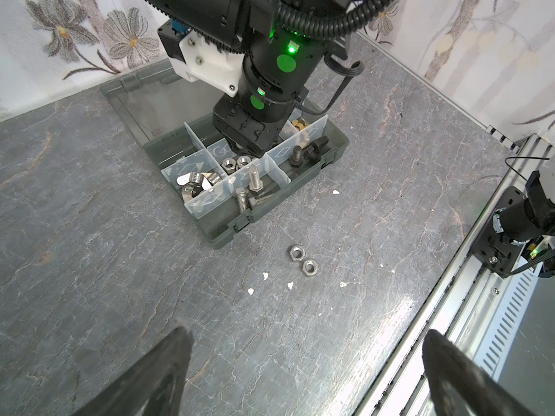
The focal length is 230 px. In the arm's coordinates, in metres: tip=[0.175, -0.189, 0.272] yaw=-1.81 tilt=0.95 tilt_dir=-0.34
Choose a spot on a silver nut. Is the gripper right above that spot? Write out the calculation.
Silver nut: pixel (309, 267)
Going straight down, the gripper lands at: (276, 336)
Gap right in the picture ~ 0.048 m
Gap up in the picture ~ 0.092 m
Picture right, in the arm's axes = (cos(yaw), sin(yaw)) = (cos(-1.81), sin(-1.81)) = (-0.237, -0.972)
Picture up, in the arm's axes = (-sin(yaw), cos(yaw)) = (0.972, -0.237)
Move = gap right * picture right + gap up * picture up = 0.048 * (-0.237, -0.972) + 0.092 * (0.972, -0.237) = (0.078, -0.068) m
New position = tip + move = (0.175, -0.189) + (0.078, -0.068) = (0.253, -0.257) m
Distance to move = sqrt(0.078**2 + (-0.068)**2) = 0.103 m
Lined up (within 0.02 m)? 0.103 >= 0.02, so no
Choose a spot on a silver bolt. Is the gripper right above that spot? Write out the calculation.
Silver bolt: pixel (255, 187)
Going straight down, the gripper lands at: (276, 336)
Gap right in the picture ~ -0.048 m
Gap up in the picture ~ 0.212 m
Picture right, in the arm's axes = (cos(yaw), sin(yaw)) = (cos(-1.81), sin(-1.81)) = (-0.237, -0.972)
Picture up, in the arm's axes = (-sin(yaw), cos(yaw)) = (0.972, -0.237)
Move = gap right * picture right + gap up * picture up = -0.048 * (-0.237, -0.972) + 0.212 * (0.972, -0.237) = (0.217, -0.004) m
New position = tip + move = (0.175, -0.189) + (0.217, -0.004) = (0.392, -0.193) m
Distance to move = sqrt(0.217**2 + (-0.004)**2) = 0.217 m
Lined up (within 0.02 m)? 0.217 >= 0.02, so no
